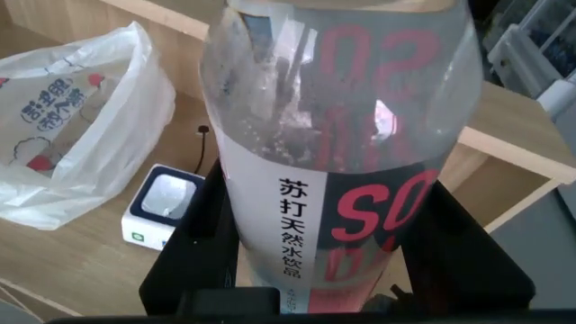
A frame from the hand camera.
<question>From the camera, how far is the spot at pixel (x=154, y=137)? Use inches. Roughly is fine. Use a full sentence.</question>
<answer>From the lens, the spot at pixel (x=154, y=137) is about 22 inches away.</answer>
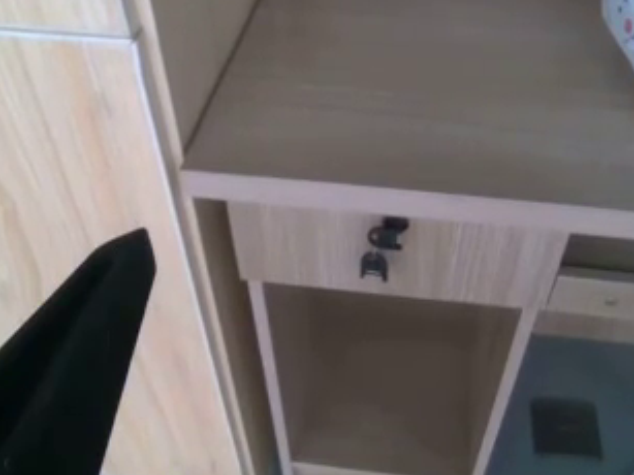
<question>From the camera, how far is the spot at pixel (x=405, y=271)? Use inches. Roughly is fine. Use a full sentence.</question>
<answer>From the lens, the spot at pixel (x=405, y=271) is about 23 inches away.</answer>
